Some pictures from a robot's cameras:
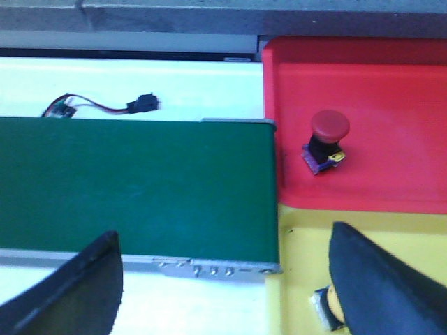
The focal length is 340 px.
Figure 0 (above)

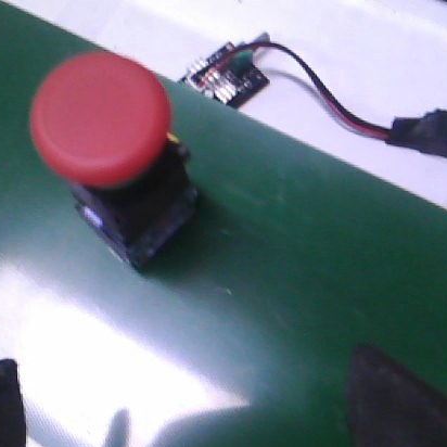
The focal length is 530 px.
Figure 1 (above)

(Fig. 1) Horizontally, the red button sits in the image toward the left.
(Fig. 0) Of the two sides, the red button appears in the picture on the right.
